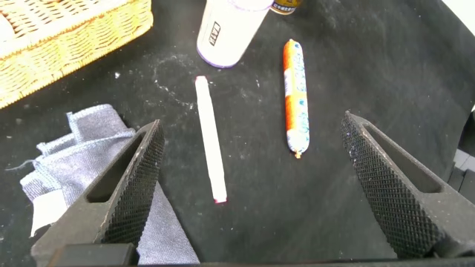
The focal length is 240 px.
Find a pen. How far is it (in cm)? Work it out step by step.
Position in the image: (210, 137)
Edges: (200, 75), (221, 203)
Apparent size = √((221 − 200)² + (203 − 75)²) = 130 px
Actual size ≈ 15.7 cm
Depth = focal length × actual size ÷ apparent size = 240 × 15.7 ÷ 130 = 29.0 cm
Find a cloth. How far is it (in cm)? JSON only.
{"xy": [82, 148], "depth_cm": 20.9}
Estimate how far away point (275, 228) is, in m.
0.278
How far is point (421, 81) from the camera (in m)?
0.450
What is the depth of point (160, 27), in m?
0.312
